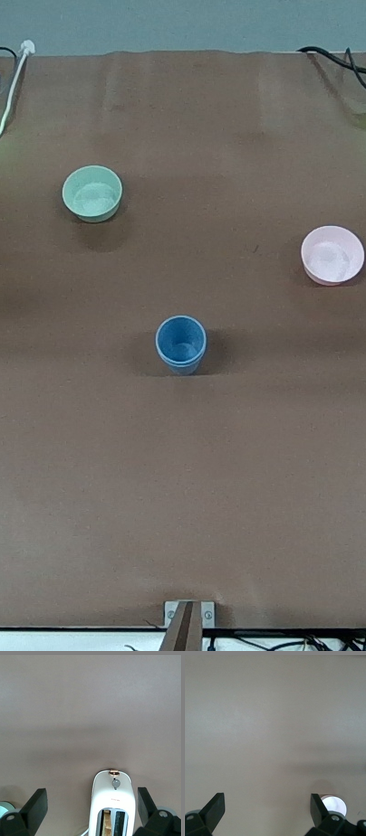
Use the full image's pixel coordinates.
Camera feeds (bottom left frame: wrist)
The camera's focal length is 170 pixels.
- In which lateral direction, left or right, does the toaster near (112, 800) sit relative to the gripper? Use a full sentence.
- To line up with the toaster near (112, 800), the gripper must shift right.
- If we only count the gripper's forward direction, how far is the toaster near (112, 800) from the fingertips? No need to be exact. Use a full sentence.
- The forward distance from the fingertips along the tool axis to the toaster near (112, 800) is 31 cm.
